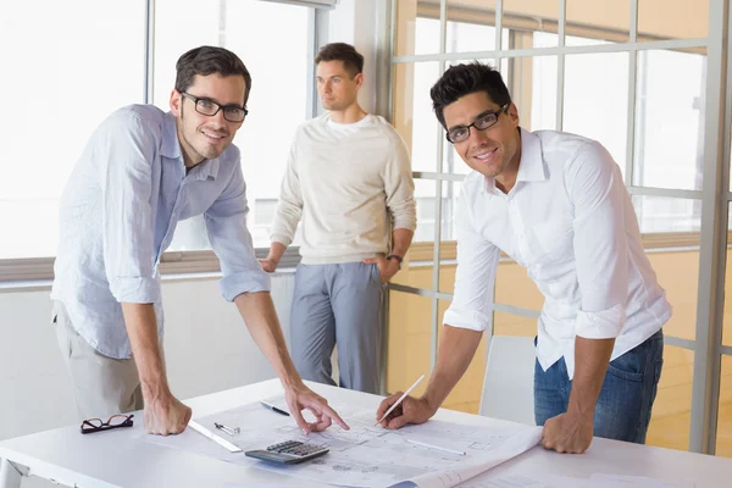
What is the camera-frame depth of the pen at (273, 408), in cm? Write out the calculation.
Opposite edges: (260, 402), (289, 414)
Physical size across the line of sight ≈ 7.6 cm
Apparent size = √((289 - 260)² + (414 - 402)²) = 31 px
Focal length ≈ 940 px
Distance from the camera = focal length × physical size / apparent size = 940 × 7.6 / 31 = 230.5 cm
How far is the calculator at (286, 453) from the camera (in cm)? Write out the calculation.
Opposite edges: (244, 452), (328, 452)
Physical size across the line of sight ≈ 16.9 cm
Apparent size = 328 - 244 = 84 px
Distance from the camera = focal length × physical size / apparent size = 940 × 16.9 / 84 = 189.1 cm
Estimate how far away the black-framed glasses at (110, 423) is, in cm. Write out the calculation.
Opposite edges: (80, 427), (133, 419)
Physical size across the line of sight ≈ 11.9 cm
Apparent size = √((133 - 80)² + (427 - 419)²) = 54 px
Distance from the camera = focal length × physical size / apparent size = 940 × 11.9 / 54 = 207.1 cm
